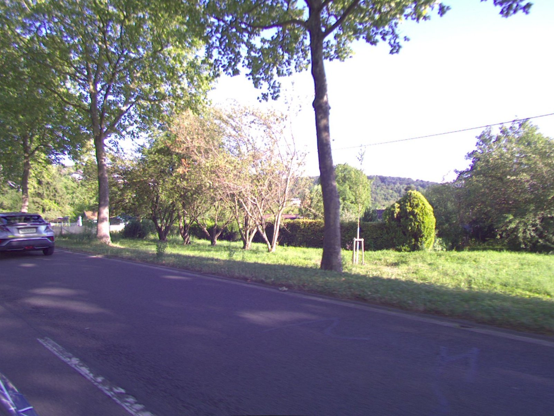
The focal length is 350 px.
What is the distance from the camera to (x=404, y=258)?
63.7 feet

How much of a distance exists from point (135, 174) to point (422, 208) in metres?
19.6

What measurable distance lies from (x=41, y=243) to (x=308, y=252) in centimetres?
1477

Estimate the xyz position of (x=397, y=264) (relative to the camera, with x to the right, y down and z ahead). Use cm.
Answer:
(633, 288, 1829)

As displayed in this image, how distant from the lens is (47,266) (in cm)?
952

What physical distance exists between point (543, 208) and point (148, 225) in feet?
115

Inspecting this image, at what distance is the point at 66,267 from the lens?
9.15 m

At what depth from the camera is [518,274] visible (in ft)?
45.5

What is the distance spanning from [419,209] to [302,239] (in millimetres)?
9396

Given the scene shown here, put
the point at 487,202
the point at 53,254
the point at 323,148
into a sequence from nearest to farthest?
the point at 323,148 → the point at 53,254 → the point at 487,202

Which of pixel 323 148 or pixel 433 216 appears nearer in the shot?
pixel 323 148

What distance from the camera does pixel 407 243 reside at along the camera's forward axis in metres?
23.1

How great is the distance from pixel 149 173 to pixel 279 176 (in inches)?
343

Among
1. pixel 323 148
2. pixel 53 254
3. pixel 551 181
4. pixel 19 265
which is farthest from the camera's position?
pixel 551 181

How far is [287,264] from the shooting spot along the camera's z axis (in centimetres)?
1840

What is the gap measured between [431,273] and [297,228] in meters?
14.1

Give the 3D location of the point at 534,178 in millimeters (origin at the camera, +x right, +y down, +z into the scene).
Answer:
(16793, -1868, 22811)

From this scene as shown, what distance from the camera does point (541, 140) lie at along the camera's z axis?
990 inches

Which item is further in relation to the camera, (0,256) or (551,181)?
(551,181)

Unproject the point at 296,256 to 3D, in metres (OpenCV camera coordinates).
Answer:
(1.15, 2.77, 20.54)

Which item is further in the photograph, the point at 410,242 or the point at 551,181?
the point at 551,181

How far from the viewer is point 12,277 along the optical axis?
25.9 feet

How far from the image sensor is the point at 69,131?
77.7 ft
